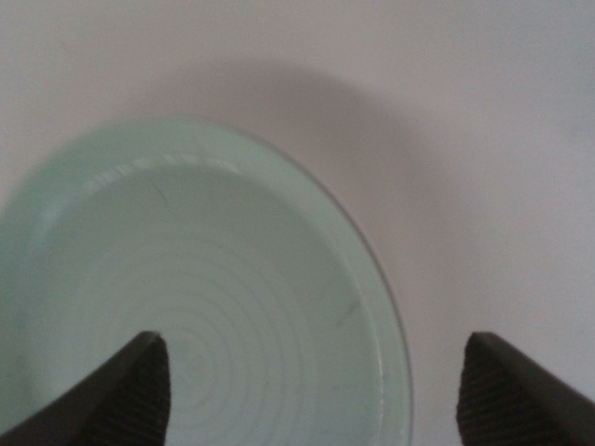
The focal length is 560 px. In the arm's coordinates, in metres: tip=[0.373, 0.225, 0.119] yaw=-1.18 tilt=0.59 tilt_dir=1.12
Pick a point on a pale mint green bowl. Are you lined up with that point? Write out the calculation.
Pale mint green bowl: at (170, 234)
Where the gripper would land: (407, 326)
Error right in the image ≈ -0.088 m
Error up in the image ≈ 0.033 m
Image right, in the arm's axes = (cos(yaw), sin(yaw)) = (cos(-1.18), sin(-1.18)) = (0.381, -0.925)
Image up, in the arm's axes = (-sin(yaw), cos(yaw)) = (0.925, 0.381)
Move = error right · image right + error up · image up = -0.088 · (0.381, -0.925) + 0.033 · (0.925, 0.381) = (-0.003, 0.094) m
Target = tip + move = (0.373, 0.225) + (-0.003, 0.094) = (0.370, 0.319) m
Length of the move = √((-0.003)² + 0.094²) = 0.094 m
Lined up (within 0.02 m)? 0.094 ≥ 0.02, so no
